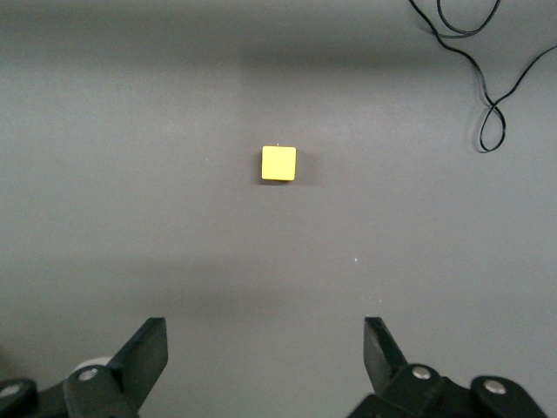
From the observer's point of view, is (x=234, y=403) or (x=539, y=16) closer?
(x=539, y=16)

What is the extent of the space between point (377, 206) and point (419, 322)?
0.22 metres

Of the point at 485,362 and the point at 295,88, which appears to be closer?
the point at 295,88

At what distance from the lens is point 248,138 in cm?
55.6

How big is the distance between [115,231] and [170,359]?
0.25 m

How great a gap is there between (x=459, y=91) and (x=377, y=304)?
0.38 meters

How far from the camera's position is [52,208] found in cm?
58.5

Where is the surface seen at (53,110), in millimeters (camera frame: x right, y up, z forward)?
(-383, 169, 562)

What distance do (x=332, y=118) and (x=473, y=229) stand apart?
0.30 m

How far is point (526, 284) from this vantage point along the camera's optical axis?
57.1 cm

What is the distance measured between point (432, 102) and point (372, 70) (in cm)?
11.0

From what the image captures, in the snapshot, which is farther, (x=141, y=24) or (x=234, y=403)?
(x=234, y=403)

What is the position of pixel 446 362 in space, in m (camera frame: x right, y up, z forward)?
(0.296, -0.272, 0.595)

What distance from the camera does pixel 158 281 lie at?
595 mm

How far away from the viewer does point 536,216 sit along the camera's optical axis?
555 mm

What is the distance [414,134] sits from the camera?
0.55 meters

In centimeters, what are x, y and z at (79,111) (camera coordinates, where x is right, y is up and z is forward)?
(-33.8, 16.7, 56.1)

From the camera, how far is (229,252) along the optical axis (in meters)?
0.58

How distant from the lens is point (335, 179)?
559mm

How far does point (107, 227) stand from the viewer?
586mm

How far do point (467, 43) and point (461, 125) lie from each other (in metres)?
0.13
